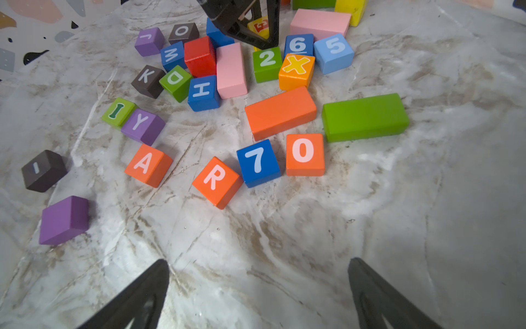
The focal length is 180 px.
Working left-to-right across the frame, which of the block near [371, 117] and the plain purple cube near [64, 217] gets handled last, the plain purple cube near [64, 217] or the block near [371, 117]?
the block

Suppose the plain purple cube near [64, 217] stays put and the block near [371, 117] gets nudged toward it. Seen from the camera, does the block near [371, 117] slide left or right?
left

